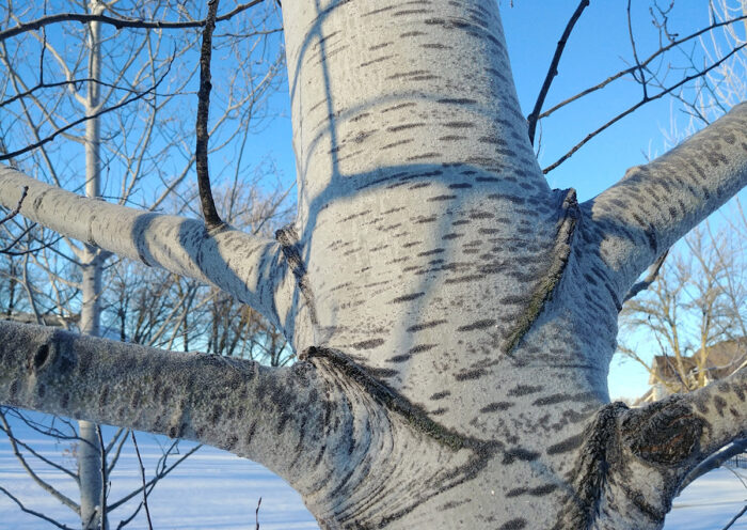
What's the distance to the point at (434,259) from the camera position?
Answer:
26.6 in
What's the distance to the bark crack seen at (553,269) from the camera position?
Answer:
26.7 in
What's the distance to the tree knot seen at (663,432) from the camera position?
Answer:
23.5 in
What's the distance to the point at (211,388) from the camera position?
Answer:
23.5 in
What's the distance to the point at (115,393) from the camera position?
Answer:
23.0 in
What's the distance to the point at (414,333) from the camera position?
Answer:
25.7 in
